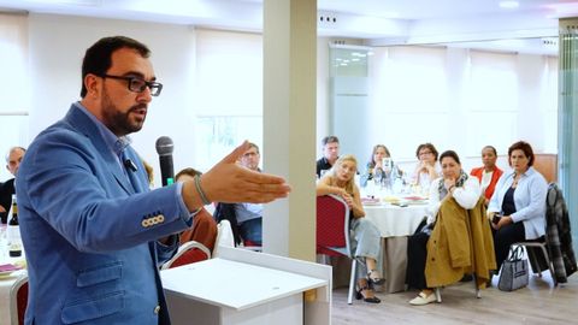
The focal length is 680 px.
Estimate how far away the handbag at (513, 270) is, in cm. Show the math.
Edge pixels: (519, 244), (510, 291)
Actual size ≈ 41.0 cm
Size in pixels = √((519 − 510)² + (291 − 244)²) = 48 px
Distance from the camera = focal length × actual size ÷ size in pixels = 680 × 41.0 ÷ 48 = 580.8 cm
